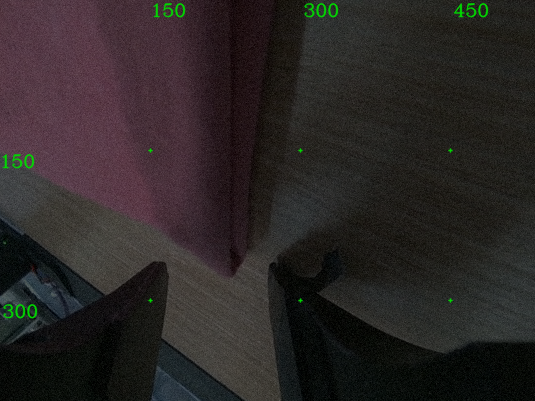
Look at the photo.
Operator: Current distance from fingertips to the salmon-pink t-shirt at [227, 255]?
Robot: 0.009 m
